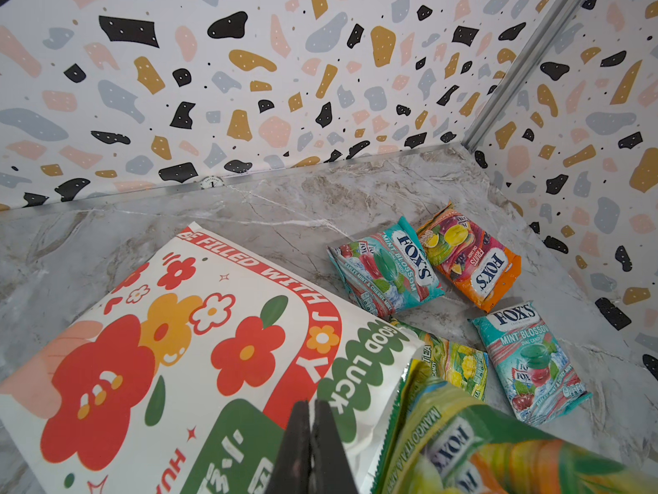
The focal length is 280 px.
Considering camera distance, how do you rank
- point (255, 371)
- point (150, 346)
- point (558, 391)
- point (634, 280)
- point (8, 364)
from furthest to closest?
1. point (634, 280)
2. point (558, 391)
3. point (8, 364)
4. point (150, 346)
5. point (255, 371)

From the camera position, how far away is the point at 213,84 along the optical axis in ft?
1.291

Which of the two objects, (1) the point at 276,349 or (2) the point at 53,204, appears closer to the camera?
(1) the point at 276,349

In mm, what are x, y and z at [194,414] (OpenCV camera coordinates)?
(-70, 82, 140)

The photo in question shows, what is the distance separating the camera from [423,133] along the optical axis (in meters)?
0.657

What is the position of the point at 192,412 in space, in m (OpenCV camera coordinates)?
(-0.072, 0.081, 0.141)

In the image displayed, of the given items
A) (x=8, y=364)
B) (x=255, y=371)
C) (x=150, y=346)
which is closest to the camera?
(x=255, y=371)

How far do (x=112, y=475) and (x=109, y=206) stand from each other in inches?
15.76

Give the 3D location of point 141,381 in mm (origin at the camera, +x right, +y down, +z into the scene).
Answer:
(-112, 75, 159)

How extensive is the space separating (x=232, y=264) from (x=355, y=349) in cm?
12.1

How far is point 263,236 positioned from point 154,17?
0.274 m

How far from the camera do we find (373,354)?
0.498 feet

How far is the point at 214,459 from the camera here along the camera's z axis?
0.414 ft

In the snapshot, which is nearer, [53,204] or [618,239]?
[53,204]

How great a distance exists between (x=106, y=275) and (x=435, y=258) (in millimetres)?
483

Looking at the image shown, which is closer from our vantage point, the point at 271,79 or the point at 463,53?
the point at 271,79

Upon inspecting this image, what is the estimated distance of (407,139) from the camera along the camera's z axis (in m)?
0.651

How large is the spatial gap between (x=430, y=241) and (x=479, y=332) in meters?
0.147

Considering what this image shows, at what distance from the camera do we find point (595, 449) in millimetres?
389

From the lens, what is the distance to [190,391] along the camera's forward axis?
149 mm

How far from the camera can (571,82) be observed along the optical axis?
21.75 inches

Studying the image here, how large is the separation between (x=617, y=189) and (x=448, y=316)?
384mm

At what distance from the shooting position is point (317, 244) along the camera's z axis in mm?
460
